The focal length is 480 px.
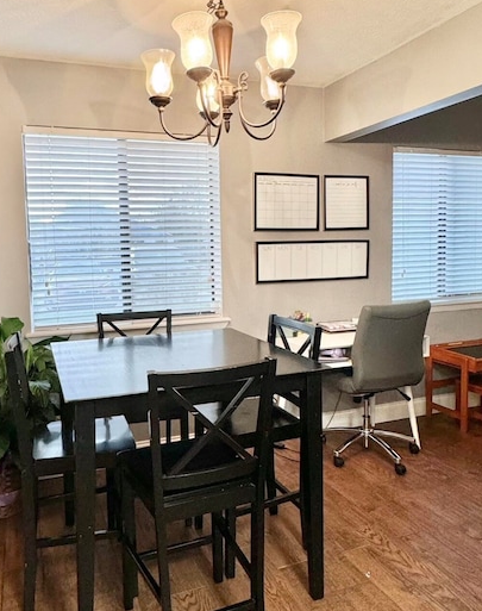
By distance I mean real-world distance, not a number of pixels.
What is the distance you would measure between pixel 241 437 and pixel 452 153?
3.18 meters

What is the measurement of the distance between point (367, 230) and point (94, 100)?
218 centimetres

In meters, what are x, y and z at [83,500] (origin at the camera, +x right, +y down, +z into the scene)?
(-0.53, 0.65, 1.63)

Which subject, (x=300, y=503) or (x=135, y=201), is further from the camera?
(x=135, y=201)

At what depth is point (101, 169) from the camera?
9.41ft

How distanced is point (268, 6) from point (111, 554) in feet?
8.68

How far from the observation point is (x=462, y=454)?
3414 millimetres

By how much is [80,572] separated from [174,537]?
0.84 meters

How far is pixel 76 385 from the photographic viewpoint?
67.8 inches

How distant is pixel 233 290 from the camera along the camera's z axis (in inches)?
132

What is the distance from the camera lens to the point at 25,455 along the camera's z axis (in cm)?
178

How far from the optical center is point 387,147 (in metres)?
3.67

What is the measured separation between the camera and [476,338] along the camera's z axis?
4.25m

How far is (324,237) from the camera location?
355 centimetres

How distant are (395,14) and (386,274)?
6.40 feet

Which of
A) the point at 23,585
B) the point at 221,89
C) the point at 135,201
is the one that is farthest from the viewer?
the point at 135,201

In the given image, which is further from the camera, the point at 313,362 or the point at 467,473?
the point at 467,473

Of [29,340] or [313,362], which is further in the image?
[29,340]

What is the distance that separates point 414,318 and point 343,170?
122 centimetres

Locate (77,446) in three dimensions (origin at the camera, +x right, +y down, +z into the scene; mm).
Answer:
(-545, 459, 1586)

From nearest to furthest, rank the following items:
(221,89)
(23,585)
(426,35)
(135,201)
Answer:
(221,89)
(23,585)
(426,35)
(135,201)

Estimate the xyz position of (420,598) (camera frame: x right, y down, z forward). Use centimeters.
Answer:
(69, 113, 208)

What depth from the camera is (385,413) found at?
153 inches
